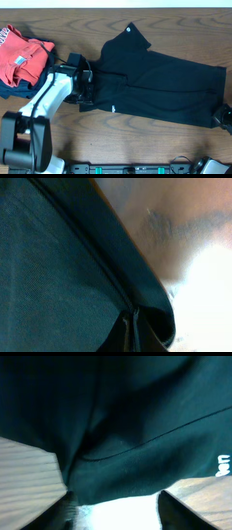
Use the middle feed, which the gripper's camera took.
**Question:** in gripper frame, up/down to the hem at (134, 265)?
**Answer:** Should be 2.9 centimetres up.

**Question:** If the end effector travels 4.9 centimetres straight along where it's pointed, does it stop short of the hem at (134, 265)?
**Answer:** no

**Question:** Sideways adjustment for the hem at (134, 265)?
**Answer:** From here, 0.3 centimetres right.

